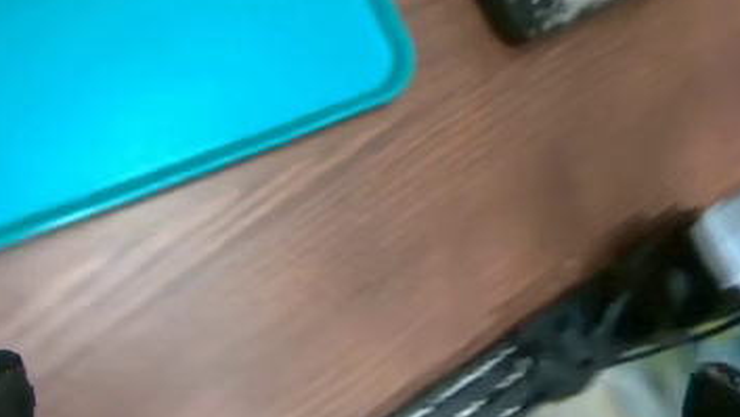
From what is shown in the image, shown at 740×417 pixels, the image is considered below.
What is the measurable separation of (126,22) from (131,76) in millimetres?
45

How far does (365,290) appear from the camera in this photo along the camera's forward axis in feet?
1.816

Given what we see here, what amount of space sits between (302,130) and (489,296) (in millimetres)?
213

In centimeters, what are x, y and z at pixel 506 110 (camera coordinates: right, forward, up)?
(12.7, 63.3, 9.3)

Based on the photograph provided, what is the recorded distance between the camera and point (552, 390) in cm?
57.7

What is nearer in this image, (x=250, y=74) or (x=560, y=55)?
(x=250, y=74)

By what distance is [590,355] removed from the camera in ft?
1.902

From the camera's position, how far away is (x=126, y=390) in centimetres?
47.8

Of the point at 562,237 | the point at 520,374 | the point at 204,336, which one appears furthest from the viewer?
the point at 562,237

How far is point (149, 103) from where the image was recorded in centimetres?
51.3

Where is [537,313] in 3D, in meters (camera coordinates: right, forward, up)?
(0.143, 0.593, -0.088)

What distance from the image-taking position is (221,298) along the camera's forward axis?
1.677ft

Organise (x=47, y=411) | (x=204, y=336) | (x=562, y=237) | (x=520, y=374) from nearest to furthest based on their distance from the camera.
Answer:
(x=47, y=411) < (x=204, y=336) < (x=520, y=374) < (x=562, y=237)

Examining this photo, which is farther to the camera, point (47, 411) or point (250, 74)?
point (250, 74)

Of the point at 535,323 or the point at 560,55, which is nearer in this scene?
the point at 535,323

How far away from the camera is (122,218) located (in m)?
0.495

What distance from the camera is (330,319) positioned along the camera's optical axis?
539 mm

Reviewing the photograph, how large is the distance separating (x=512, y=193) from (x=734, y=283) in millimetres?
207

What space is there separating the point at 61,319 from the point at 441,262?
0.294 meters

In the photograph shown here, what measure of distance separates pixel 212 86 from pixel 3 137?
0.505 feet

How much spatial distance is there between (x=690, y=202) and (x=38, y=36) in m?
0.620

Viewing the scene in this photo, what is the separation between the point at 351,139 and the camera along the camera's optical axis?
0.571 m

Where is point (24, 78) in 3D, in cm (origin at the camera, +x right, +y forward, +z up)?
(-25.1, 48.3, 9.4)
